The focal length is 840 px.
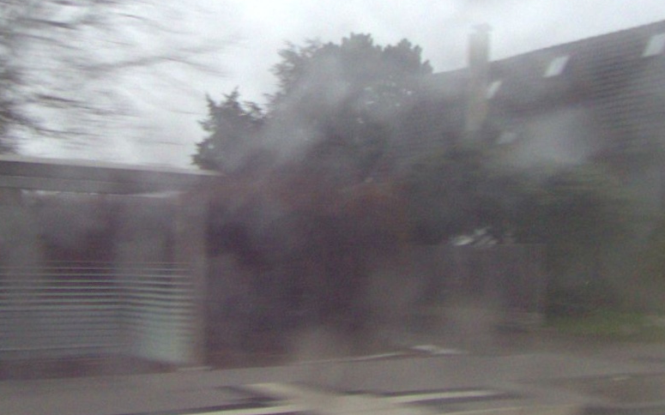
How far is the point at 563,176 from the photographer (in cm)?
1951

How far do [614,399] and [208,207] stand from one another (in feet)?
19.8

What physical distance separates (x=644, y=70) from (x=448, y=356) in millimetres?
19373

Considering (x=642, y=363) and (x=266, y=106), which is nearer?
(x=642, y=363)

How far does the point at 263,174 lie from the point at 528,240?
28.5ft

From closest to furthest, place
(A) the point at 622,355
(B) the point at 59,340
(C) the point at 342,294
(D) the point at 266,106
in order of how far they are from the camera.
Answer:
(B) the point at 59,340
(A) the point at 622,355
(C) the point at 342,294
(D) the point at 266,106

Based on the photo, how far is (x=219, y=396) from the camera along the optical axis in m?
8.64

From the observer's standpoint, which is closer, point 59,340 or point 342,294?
point 59,340

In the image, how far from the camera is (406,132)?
36.5 meters

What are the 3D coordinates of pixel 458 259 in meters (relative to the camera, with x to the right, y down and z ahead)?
(3.04, 1.25, 21.83)

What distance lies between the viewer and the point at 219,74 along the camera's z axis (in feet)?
44.5

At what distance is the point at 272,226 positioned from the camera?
1360cm

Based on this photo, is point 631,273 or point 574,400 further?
point 631,273

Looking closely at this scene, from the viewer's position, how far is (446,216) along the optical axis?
21836 mm

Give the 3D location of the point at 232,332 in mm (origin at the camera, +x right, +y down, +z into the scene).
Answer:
(-1632, 1958, 13631)

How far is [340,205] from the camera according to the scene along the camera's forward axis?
48.6ft

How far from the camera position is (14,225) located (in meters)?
9.57

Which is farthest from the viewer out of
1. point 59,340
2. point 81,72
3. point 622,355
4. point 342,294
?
point 342,294

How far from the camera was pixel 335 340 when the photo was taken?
48.1 feet

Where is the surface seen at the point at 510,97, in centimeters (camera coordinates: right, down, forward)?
(651, -396, 3353)

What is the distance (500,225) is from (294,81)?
28604 millimetres

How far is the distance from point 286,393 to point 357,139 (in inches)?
1469

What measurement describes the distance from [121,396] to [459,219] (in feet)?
55.5
